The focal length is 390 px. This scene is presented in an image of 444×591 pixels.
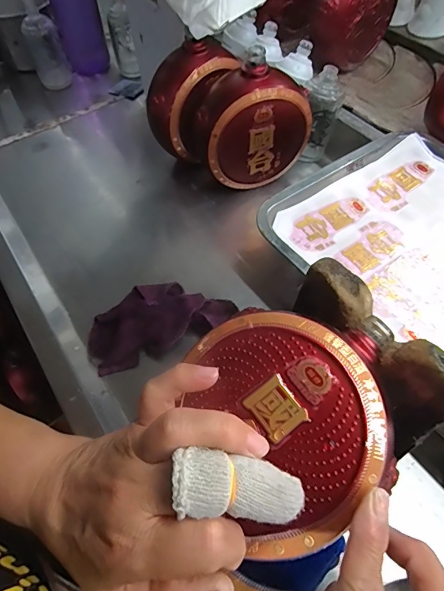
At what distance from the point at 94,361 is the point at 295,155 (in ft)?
1.131

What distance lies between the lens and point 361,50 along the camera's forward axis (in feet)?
1.929

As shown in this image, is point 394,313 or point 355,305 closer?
point 355,305

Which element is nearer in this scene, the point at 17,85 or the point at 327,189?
the point at 327,189

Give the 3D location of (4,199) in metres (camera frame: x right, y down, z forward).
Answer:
(-0.289, -0.128, 0.510)

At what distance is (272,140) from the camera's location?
0.455 meters

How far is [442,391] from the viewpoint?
0.735 ft

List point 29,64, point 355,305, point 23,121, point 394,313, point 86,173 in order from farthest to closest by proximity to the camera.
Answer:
point 29,64, point 23,121, point 86,173, point 394,313, point 355,305

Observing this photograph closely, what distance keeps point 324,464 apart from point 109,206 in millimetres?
408

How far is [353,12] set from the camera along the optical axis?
0.518m

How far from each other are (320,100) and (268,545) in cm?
48.7

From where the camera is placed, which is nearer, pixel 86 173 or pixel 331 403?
pixel 331 403

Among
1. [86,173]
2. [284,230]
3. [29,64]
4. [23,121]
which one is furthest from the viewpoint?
[29,64]

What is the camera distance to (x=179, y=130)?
0.476 metres

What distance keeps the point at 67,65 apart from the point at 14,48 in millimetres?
85

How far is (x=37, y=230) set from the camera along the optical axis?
48.0 centimetres

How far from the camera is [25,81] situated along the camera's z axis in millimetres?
687

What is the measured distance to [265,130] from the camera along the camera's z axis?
1.443 ft

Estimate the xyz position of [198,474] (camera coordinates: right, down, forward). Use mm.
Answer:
(-10, 76, 166)

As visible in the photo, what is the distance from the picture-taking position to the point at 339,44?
1.731 feet

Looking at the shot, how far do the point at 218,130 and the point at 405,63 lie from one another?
39.4cm

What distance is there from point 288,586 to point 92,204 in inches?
17.55

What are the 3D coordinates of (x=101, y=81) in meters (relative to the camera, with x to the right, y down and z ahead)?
(-0.214, -0.379, 0.678)
